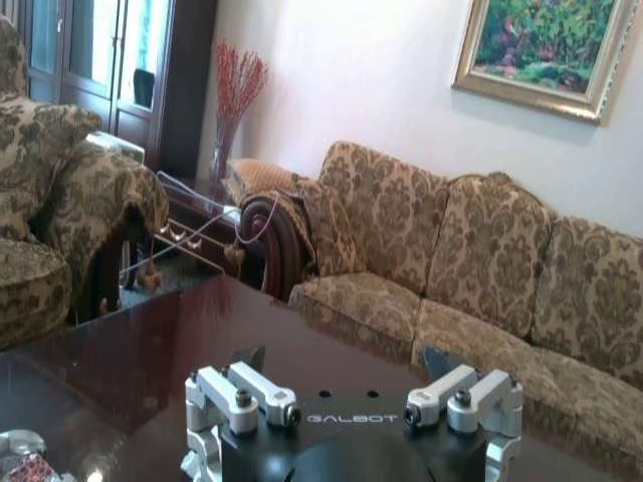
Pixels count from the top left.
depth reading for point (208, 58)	8 feet
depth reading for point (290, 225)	5 feet
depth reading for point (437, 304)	5 feet
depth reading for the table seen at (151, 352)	2 feet
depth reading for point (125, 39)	7 feet
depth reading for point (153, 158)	7 feet
